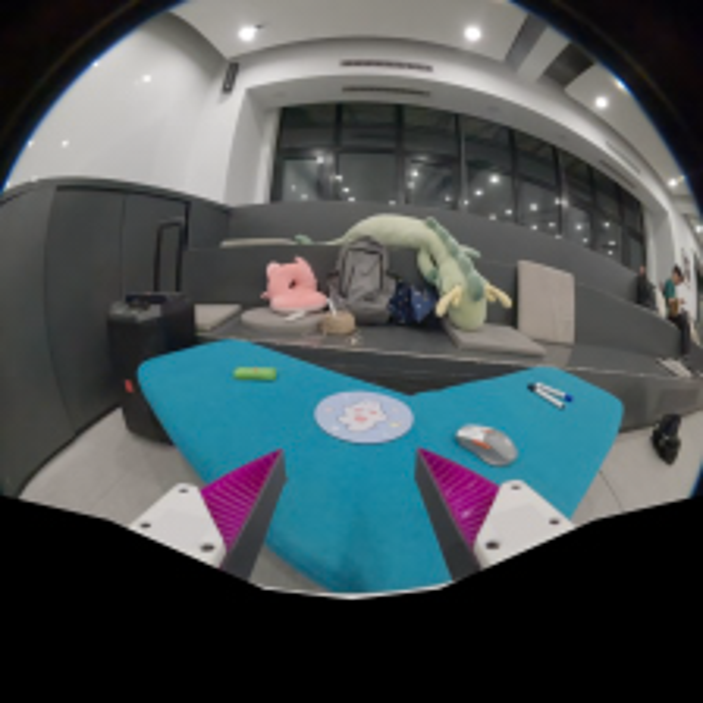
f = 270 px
[request] Where in the image do you see a small grey mouse, and how far from the camera (in m)?
[reply] (484, 444), 0.420m
[request] What's the camera depth reading for the black suitcase?
[reply] around 0.713m
[request] What's farther from the viewpoint: point (378, 541) or the teal table @ (315, 472)?
[reply] the teal table @ (315, 472)
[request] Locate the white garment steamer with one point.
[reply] The camera can't see the white garment steamer from here.
